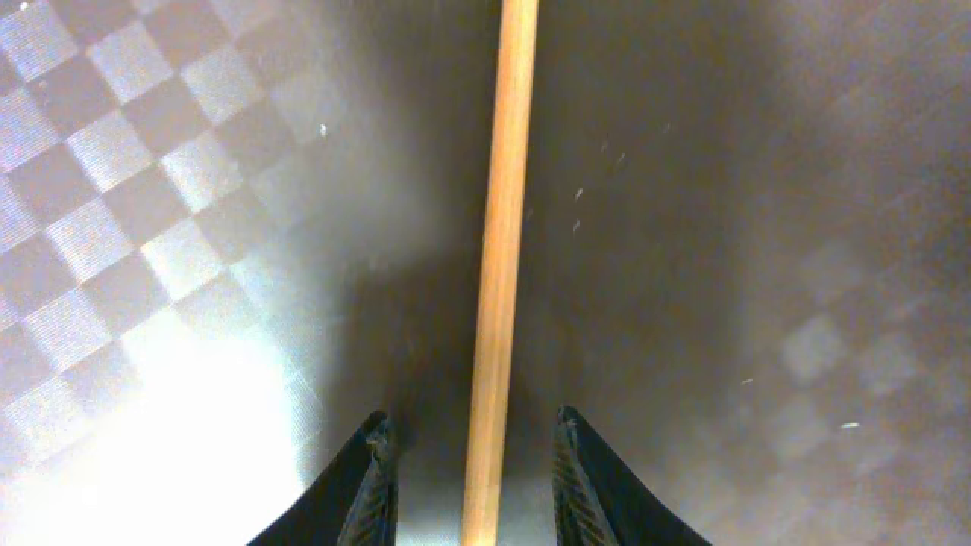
The forward offset of the stick from the gripper's fingertips along the tool axis is 35mm.
The end effector points straight at the stick after shifting 7mm right and 73mm up.
